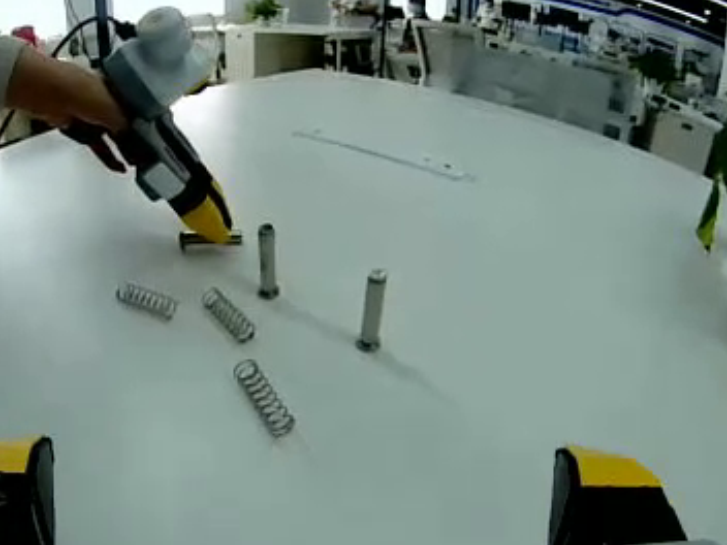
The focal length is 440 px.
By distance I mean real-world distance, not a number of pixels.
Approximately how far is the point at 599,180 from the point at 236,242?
569 millimetres

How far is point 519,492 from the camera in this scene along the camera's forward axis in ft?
0.687

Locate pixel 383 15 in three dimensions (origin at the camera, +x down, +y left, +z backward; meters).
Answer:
(-2.250, -0.250, -3.408)

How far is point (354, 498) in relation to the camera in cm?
20.2

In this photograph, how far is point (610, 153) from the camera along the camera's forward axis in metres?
0.782

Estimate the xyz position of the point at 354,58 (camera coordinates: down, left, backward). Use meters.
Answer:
(-1.988, 0.034, -3.767)

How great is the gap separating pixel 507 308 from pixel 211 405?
0.769 feet

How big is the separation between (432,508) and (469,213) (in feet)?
1.123

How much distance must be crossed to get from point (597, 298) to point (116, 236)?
460mm

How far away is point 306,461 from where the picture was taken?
0.217m

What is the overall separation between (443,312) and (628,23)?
6.080 m

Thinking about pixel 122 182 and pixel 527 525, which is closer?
pixel 527 525

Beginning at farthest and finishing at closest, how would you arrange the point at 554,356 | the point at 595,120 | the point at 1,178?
the point at 595,120
the point at 1,178
the point at 554,356

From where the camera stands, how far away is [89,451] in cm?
19.4

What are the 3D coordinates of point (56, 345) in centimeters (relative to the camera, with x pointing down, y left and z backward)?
(5.7, 21.3, -25.2)

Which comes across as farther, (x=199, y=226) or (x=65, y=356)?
(x=199, y=226)

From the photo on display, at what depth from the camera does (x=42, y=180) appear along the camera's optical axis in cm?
47.8

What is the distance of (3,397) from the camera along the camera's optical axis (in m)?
0.204

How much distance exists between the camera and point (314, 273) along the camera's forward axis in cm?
36.0

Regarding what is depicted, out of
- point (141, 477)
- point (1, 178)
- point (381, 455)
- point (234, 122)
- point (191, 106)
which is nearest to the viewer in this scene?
point (141, 477)

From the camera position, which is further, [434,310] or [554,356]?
[434,310]

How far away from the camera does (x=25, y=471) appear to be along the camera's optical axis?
0.225 feet

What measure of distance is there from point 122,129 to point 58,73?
0.068 meters
